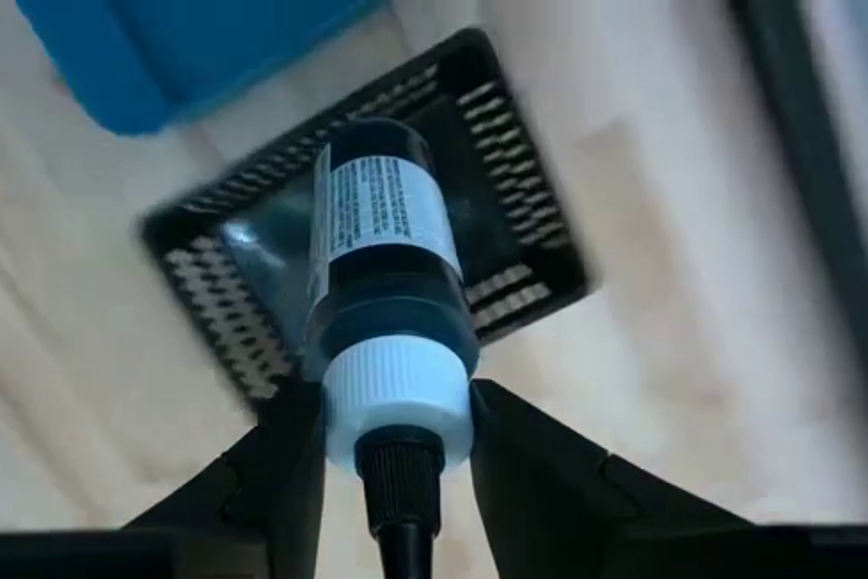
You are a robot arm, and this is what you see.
To pick up the small bottle, how wide is it across? (Unit: meters) Format: JSON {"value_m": 0.031}
In three-dimensional space, how far apart are the small bottle at column 389, row 331 and the black basket at column 446, row 91? (Unit: meters) Format: JSON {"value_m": 0.173}
